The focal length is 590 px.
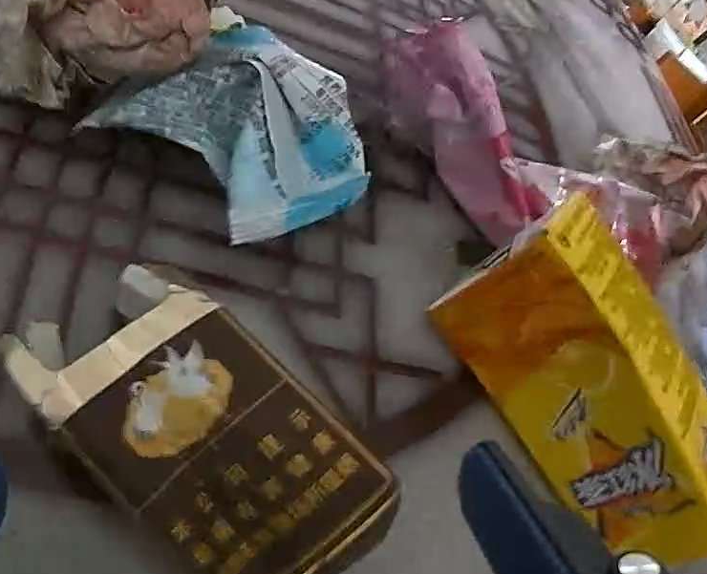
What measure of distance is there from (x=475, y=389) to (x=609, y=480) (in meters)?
0.058

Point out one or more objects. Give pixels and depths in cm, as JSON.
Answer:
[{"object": "brown cigarette carton", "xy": [231, 452], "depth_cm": 12.3}, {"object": "blue wrapper", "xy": [289, 137], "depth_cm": 16.6}, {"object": "pink wrapper", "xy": [451, 117], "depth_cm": 20.3}, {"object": "yellow box", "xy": [613, 385], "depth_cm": 16.3}]

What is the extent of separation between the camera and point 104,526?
124 mm

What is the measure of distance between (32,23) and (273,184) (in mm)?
83

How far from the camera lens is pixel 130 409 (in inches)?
4.63

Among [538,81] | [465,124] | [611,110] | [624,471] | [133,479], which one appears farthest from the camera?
[611,110]

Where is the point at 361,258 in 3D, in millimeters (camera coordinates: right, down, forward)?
(3, -10, 199)

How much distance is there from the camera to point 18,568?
10.9 cm

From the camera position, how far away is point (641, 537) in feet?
0.581

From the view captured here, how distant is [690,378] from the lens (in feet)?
0.555

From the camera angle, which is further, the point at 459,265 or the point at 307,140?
the point at 459,265

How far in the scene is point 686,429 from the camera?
15.9 centimetres

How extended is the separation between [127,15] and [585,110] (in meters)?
0.300

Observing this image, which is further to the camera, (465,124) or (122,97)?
(465,124)

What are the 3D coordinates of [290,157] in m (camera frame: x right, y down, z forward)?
(-0.017, -0.037, 0.164)

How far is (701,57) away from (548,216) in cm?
291.8

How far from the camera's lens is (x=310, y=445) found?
129mm

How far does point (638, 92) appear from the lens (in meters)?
0.432
